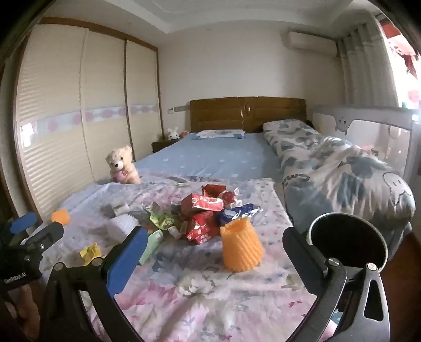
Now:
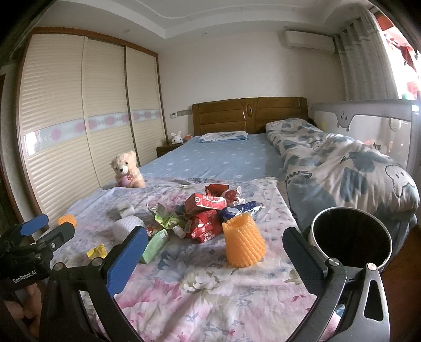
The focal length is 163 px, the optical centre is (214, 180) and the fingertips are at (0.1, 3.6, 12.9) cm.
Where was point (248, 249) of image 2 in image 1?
[246, 254]
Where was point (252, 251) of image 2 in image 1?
[249, 256]
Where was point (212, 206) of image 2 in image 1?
[209, 207]
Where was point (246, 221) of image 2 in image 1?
[245, 225]
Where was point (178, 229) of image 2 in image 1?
[174, 230]
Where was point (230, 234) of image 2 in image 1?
[228, 239]
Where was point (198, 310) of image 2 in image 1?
[195, 315]
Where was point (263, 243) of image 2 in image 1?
[260, 248]
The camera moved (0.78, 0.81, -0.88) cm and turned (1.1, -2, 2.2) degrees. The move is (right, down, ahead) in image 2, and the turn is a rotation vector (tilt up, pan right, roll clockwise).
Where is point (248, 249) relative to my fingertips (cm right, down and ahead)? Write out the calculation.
In image 1: (246, 254)
Lens distortion: small
With the camera's turn undone = (246, 254) rotated by (-1.1, 2, -2.2) degrees = (255, 257)
Shift in y = 257 − 249 = 8 px, too small to triangulate
Estimated depth ≈ 22.4 cm
Right of the camera ≈ 5.2 cm
Down from the camera ≈ 10.2 cm
From the fingertips = (right, down, depth) − fingertips = (5.2, 10.2, 22.4) − (0.1, 3.6, 12.9) = (5.1, 6.6, 9.5) cm
Would the fingertips close on that exact spot? no
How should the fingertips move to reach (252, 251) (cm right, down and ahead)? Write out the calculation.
In image 1: (249, 256)
Lens distortion: small
With the camera's turn undone = (249, 256) rotated by (-1.1, 2, -2.2) degrees = (258, 259)
Shift in y = 259 − 251 = 8 px, too small to triangulate
Estimated depth ≈ 22.5 cm
Right of the camera ≈ 5.8 cm
Down from the camera ≈ 10.7 cm
From the fingertips = (right, down, depth) − fingertips = (5.8, 10.7, 22.5) − (0.1, 3.6, 12.9) = (5.7, 7.1, 9.6) cm
Would the fingertips close on that exact spot? no
